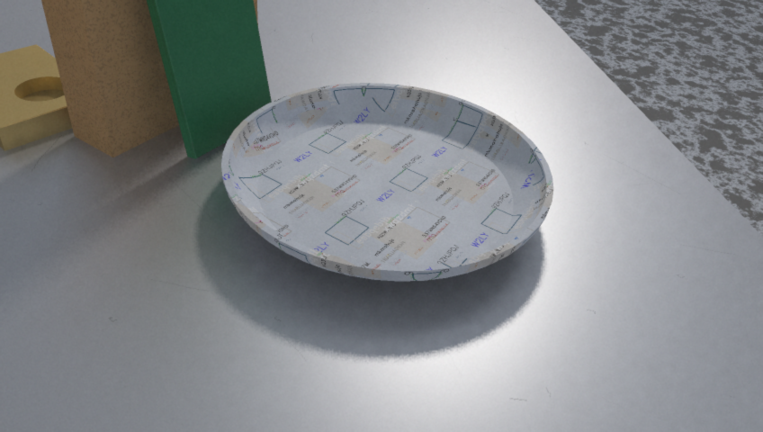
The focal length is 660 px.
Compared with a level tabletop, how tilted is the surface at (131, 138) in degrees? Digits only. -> 90
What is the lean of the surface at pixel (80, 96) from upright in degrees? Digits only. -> 0
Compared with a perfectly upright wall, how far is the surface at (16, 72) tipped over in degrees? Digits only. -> 90
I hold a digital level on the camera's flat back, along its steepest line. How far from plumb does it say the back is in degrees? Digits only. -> 38
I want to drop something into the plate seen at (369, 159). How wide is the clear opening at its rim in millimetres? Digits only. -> 157
